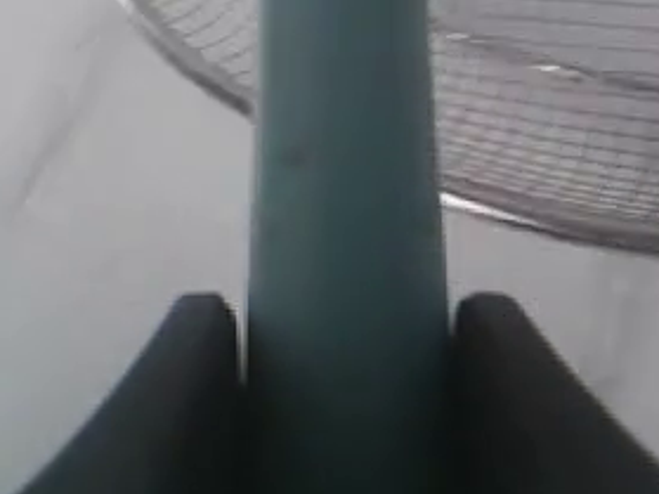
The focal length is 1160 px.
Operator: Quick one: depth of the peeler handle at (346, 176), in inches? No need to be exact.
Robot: 4 inches
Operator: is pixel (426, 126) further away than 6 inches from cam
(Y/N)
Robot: N
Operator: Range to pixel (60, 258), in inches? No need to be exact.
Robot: 14 inches
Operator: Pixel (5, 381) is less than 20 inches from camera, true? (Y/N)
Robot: Y
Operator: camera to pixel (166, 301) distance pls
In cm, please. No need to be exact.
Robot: 34 centimetres
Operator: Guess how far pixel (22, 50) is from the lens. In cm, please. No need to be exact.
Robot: 37 centimetres
